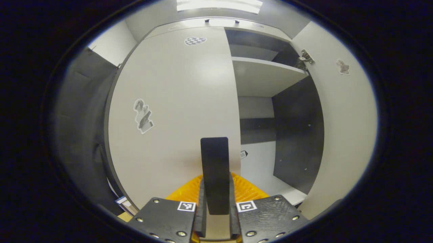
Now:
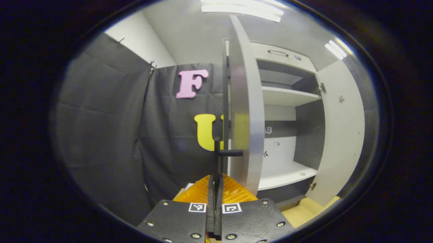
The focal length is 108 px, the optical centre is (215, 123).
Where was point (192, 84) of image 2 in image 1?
hidden
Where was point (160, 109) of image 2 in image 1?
hidden
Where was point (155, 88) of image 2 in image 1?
hidden
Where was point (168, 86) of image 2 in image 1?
hidden
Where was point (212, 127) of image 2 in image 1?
hidden
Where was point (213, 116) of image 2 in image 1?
hidden
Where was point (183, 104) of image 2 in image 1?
hidden
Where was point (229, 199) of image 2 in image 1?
on the gripper
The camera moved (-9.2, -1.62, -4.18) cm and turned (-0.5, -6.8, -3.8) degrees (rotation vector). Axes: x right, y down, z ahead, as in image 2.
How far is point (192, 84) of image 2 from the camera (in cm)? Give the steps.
In image 1: hidden, so can't triangulate
Depth: about 50.7 cm
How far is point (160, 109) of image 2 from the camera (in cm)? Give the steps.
In image 1: hidden, so can't triangulate
Depth: about 49.6 cm
